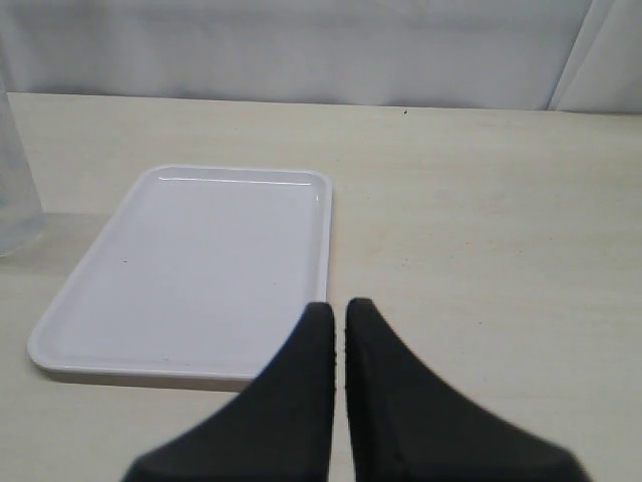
What is the depth value of the point at [584, 34] in inches? A rough figure will do. Number only. -> 26
depth check: the point at [276, 54] vs the point at [363, 186], which is farther -> point at [276, 54]
What's the camera's distance to the point at [33, 201] in inches? A rough figure will do. Number only. -> 17
